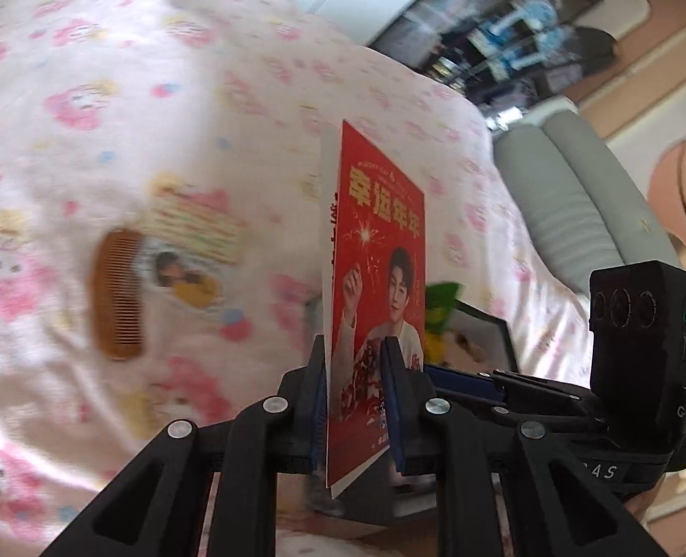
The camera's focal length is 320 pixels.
**What's the depth of the wooden comb @ [118, 293] in this frame? In mm, please. Tell me briefly.**
That's 216 mm.

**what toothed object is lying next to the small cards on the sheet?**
comb

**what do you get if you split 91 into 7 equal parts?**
each part is 13.

**How far is the red card @ [378, 301] from the small printed card @ [184, 280]? In mm, please. Tell me briefly.**
Roughly 209 mm in a straight line.

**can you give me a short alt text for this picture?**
a black gripper holds up a red printed card over a bed with a pink patterned sheet.

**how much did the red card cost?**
i can't tell what it cost from a photo.

**I'm checking: the spot at pixel [558, 188] further than 490 mm from the camera? (yes/no)**
Yes.

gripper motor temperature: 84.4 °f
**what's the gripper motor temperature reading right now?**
the gripper motor is reading 84.4 °f.

**How far away from the viewer does the red card @ [378, 301] sit? In mm, please. Tell me briefly.**
131 mm, roughly.

